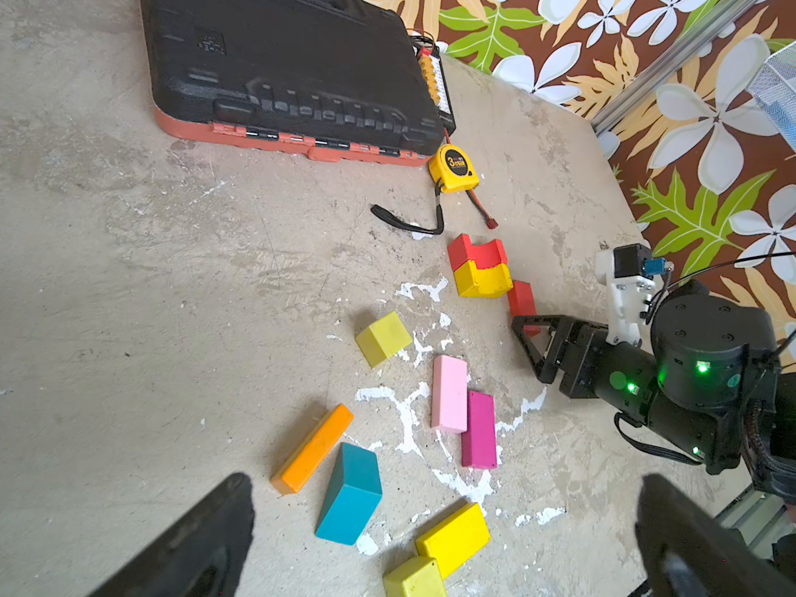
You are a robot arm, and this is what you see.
To get to the pink bar at pixel (480, 447), must the orange bar at pixel (318, 444) move right or left in the picture?
right

Horizontal direction for moving the pink bar at pixel (480, 447) to the teal block at pixel (353, 497)? (left/right)
left

On the screen, to get to the yellow cube at pixel (415, 582), which vertical direction does the orange bar at pixel (318, 444) need to take?
down

Which side of the jaws is the yellow cube at pixel (415, 582) on in the picture, left or right?
left

Where is the yellow cube at pixel (415, 582) vertically in the frame compared to the pink bar at pixel (480, 447), up or down?
down

